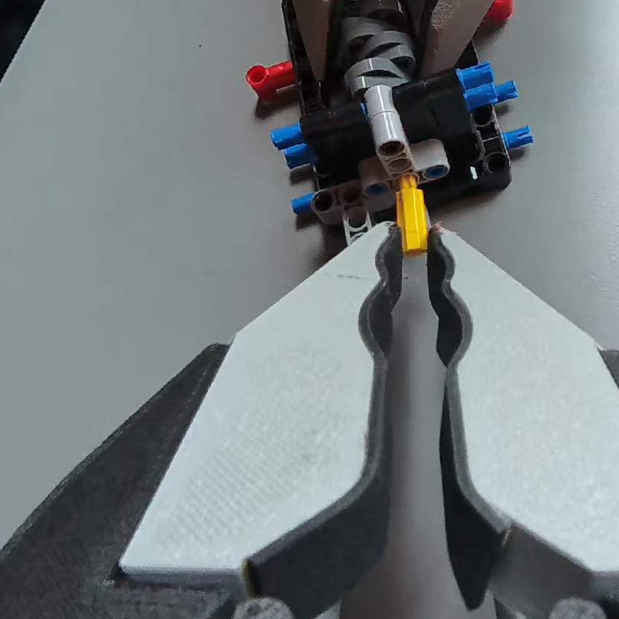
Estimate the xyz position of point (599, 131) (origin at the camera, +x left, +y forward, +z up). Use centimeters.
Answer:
(-8.3, 15.8, 5.1)

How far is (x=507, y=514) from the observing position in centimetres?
6.7

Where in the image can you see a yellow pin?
[410,214]

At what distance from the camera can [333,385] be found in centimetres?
9.0

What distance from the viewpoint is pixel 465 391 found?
0.281 ft

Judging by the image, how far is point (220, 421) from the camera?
8.6cm

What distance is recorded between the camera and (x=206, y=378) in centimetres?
9.4

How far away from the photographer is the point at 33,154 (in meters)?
0.238

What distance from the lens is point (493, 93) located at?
0.480 ft

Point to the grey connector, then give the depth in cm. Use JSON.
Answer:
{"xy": [391, 136], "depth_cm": 13.7}

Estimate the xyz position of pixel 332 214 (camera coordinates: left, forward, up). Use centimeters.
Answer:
(-0.8, 16.7, 2.7)

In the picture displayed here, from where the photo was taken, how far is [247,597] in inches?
2.60
